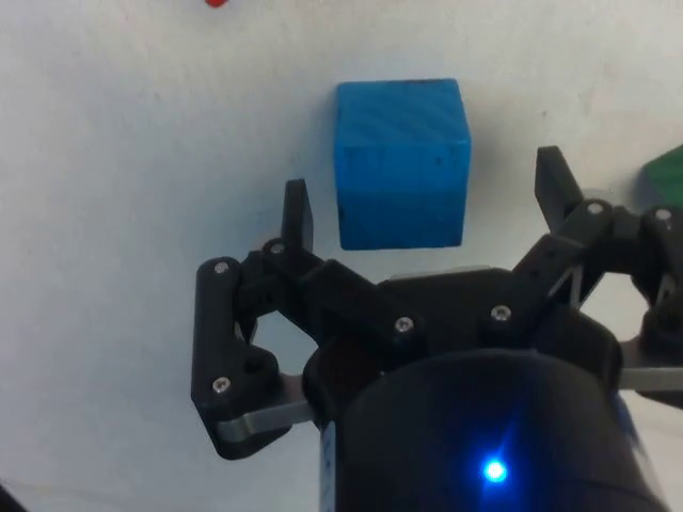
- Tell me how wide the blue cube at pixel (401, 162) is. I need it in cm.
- approx. 4.9 centimeters
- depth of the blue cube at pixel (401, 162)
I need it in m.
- approx. 0.235 meters
